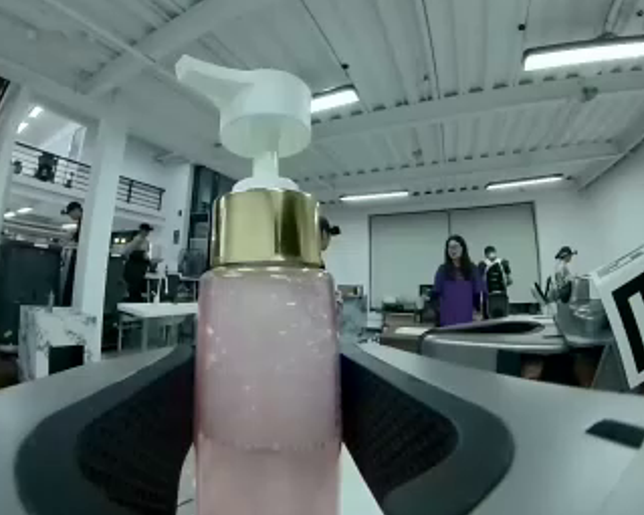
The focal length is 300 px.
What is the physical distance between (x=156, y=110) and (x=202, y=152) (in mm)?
883

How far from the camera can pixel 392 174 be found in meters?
4.708

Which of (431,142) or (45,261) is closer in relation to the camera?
(45,261)

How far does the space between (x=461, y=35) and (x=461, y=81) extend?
2.002ft

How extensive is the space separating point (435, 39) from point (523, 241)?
4229 mm

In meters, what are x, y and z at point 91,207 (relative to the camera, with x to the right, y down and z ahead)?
(-2.015, -0.381, 2.205)

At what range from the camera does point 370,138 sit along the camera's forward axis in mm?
3609

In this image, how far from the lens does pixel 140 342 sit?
2970mm

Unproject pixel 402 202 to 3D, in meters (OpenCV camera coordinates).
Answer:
(1.449, -0.934, 5.417)

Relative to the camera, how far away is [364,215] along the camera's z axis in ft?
18.561

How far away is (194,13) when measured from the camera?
1430 millimetres

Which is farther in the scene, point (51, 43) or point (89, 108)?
point (89, 108)

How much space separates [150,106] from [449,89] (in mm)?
3044

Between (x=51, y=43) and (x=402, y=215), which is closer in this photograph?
(x=51, y=43)

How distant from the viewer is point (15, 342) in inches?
71.01

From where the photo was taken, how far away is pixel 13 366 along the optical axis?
165.1 centimetres

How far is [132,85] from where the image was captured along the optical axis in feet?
7.264
